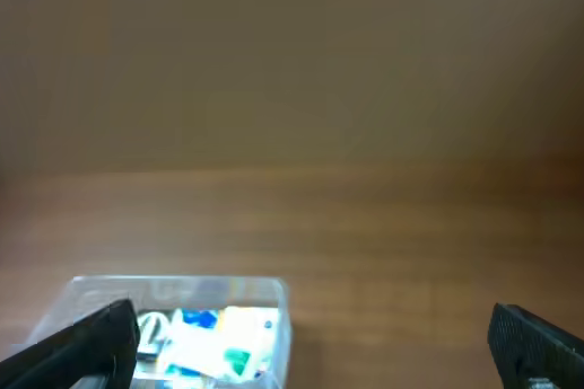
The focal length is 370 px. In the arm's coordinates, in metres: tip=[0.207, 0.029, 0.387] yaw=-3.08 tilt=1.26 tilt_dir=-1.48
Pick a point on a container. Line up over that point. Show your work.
Container: at (271, 293)
Going straight down, the gripper lands: below the picture
Error right in the picture ≈ -0.102 m
Error up in the picture ≈ 0.210 m
Picture right, in the arm's axes = (cos(yaw), sin(yaw)) = (cos(-3.08), sin(-3.08)) = (-0.998, -0.062)
Picture up, in the arm's axes = (-sin(yaw), cos(yaw)) = (0.062, -0.998)
Move = error right * picture right + error up * picture up = -0.102 * (-0.998, -0.062) + 0.210 * (0.062, -0.998) = (0.115, -0.203) m
Target = tip + move = (0.207, 0.029) + (0.115, -0.203) = (0.322, -0.174) m
Length of the move = sqrt(0.115^2 + (-0.203)^2) = 0.233 m
Already lined up (within 0.02 m)? 0.233 >= 0.02, so no
